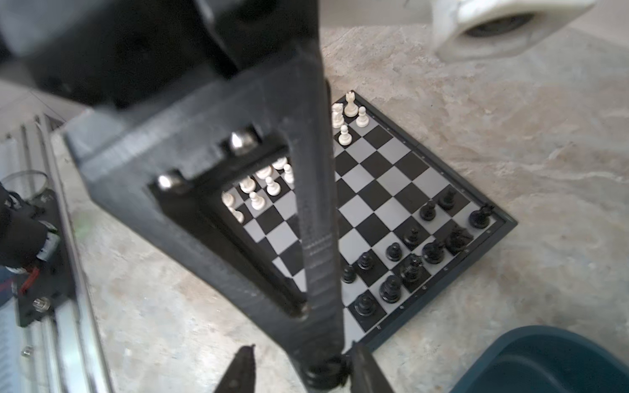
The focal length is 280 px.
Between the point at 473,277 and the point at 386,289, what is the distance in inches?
3.63

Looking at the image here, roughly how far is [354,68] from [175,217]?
1.449 ft

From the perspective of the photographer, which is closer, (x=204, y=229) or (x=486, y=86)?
(x=204, y=229)

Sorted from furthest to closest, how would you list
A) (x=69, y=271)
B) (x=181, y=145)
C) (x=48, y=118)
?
1. (x=48, y=118)
2. (x=69, y=271)
3. (x=181, y=145)

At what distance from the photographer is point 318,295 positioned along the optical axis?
0.264 ft

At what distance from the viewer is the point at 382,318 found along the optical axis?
264mm

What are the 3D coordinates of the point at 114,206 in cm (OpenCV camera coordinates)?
(-4.8, 0.2, 6.5)

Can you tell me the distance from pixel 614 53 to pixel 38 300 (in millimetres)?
795

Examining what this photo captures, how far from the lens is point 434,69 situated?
42.5 cm

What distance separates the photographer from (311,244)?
7.6cm

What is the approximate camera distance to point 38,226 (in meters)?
0.369

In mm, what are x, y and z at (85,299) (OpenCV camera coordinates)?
(-294, 123, 345)

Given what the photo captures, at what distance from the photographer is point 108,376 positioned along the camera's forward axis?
297 millimetres

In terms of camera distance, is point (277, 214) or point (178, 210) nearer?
point (178, 210)

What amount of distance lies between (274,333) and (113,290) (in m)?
0.368

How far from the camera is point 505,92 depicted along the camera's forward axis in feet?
1.265

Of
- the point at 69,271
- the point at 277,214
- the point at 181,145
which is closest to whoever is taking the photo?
the point at 181,145

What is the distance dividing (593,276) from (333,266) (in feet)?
1.062

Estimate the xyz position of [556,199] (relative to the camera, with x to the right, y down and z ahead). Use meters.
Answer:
(0.254, 0.004, 0.310)

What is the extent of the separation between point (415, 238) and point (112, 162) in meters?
0.274

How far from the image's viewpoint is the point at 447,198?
302mm

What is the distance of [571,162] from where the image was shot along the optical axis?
1.074ft

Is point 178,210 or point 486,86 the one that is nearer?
point 178,210
